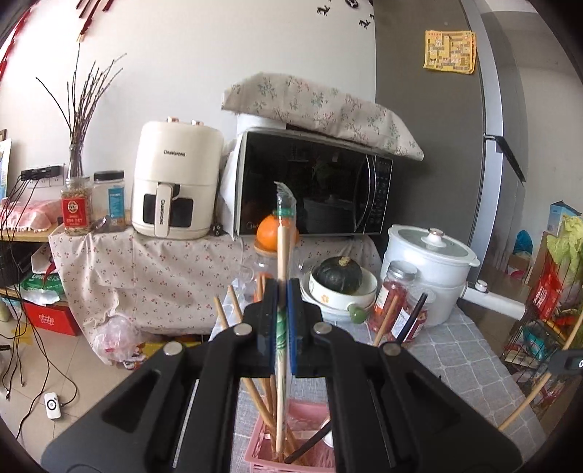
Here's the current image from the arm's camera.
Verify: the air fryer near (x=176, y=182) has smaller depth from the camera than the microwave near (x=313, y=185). yes
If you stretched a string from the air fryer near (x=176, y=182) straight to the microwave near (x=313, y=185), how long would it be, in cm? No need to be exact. 32
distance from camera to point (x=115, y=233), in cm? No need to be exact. 44
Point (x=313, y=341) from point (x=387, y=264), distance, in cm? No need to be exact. 44
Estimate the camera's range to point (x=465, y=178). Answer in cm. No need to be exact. 50
